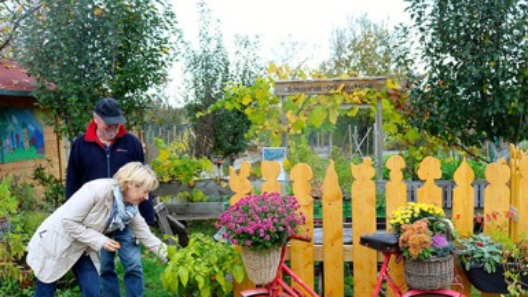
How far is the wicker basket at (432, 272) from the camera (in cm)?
371.5
